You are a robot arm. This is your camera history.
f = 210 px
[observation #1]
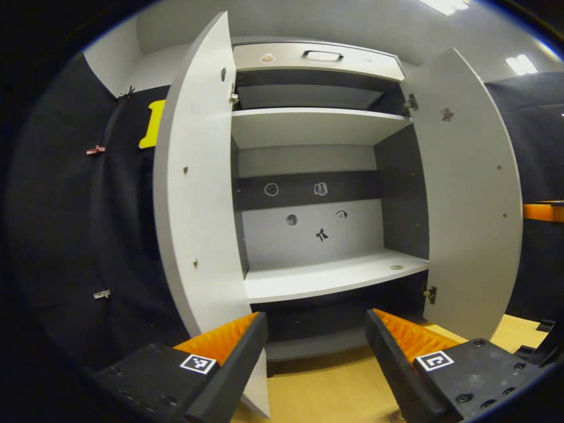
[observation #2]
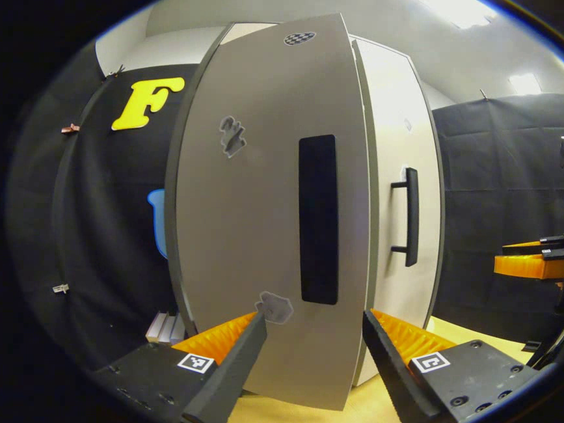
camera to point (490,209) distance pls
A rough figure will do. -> The depth of point (490,209) is 516 mm.
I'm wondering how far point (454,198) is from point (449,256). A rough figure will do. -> In the real scene, point (449,256) and point (454,198) are separated by 283 mm, point to point.
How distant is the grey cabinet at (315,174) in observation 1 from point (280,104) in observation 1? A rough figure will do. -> The distance separating point (280,104) in observation 1 and the grey cabinet at (315,174) in observation 1 is roughly 329 mm.
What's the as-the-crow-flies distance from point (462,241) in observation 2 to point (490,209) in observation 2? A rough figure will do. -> Straight-line distance, point (462,241) in observation 2 to point (490,209) in observation 2: 198 mm.
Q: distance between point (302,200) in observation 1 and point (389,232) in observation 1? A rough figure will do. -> The distance separating point (302,200) in observation 1 and point (389,232) in observation 1 is roughly 344 mm.
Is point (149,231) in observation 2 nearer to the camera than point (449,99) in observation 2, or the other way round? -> Comparing point (449,99) in observation 2 and point (149,231) in observation 2, the smaller distance from the camera belongs to point (149,231) in observation 2.
